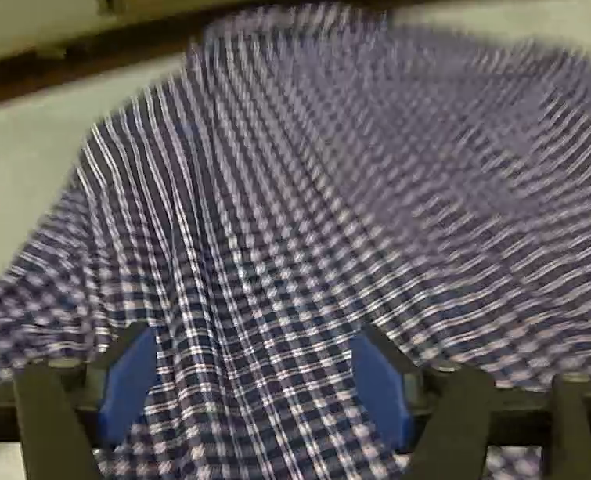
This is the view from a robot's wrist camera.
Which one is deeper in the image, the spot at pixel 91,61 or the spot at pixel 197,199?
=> the spot at pixel 91,61
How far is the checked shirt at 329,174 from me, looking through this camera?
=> 37 centimeters
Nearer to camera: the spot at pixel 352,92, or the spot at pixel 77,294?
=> the spot at pixel 77,294
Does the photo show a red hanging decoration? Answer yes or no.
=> no
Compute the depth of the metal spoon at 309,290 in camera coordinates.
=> no metal spoon in this image
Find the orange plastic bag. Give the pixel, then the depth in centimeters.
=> orange plastic bag not visible
